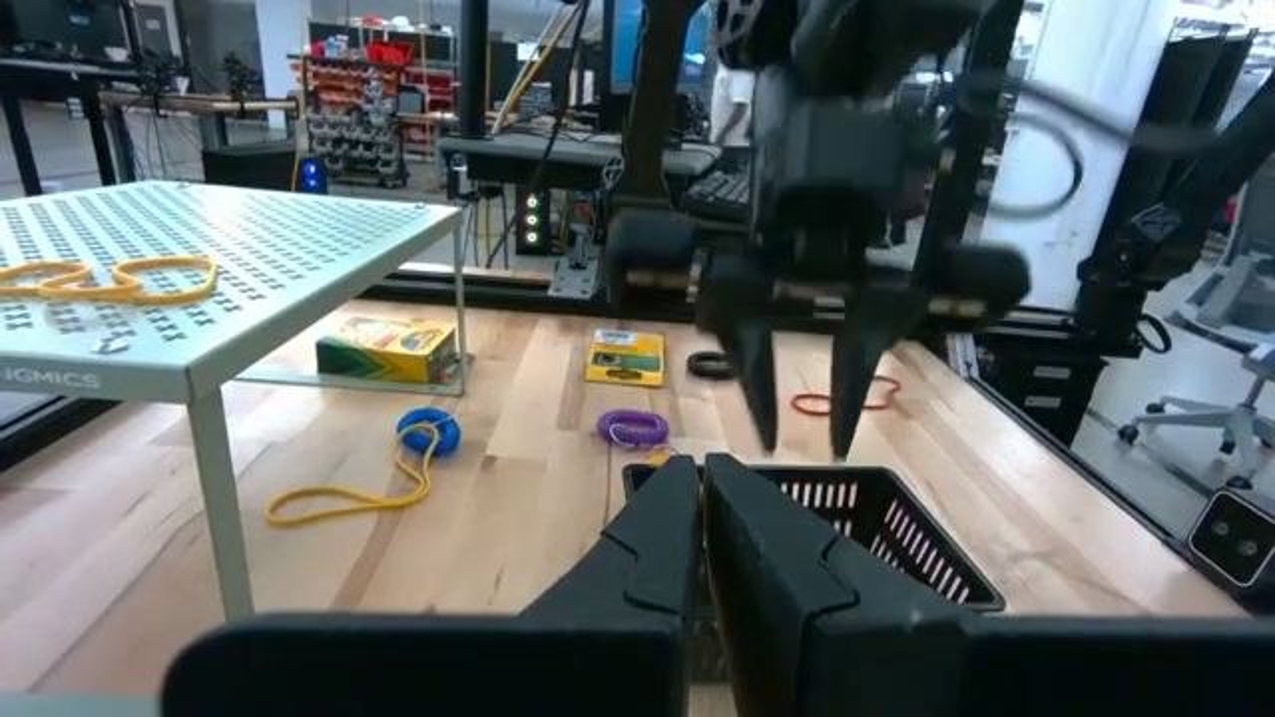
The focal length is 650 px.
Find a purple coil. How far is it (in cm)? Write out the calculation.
Pixel: (634, 429)
Edges: (598, 428), (668, 428)
Span in the image = 668 − 598 = 70 px
Physical span ≈ 5.4 cm
Depth = focal length × physical span / span in the image = 650 × 5.4 / 70 = 50.1 cm
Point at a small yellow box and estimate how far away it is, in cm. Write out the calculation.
Pixel: (379, 349)
Edges: (317, 345), (454, 354)
Span in the image = √((454 − 317)² + (354 − 345)²) = 137 px
Physical span ≈ 11.4 cm
Depth = focal length × physical span / span in the image = 650 × 11.4 / 137 = 54.1 cm
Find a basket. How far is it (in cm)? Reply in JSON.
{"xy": [861, 498], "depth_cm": 37.5}
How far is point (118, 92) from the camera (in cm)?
369.9
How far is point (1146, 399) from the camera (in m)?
3.13
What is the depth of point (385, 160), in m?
3.89
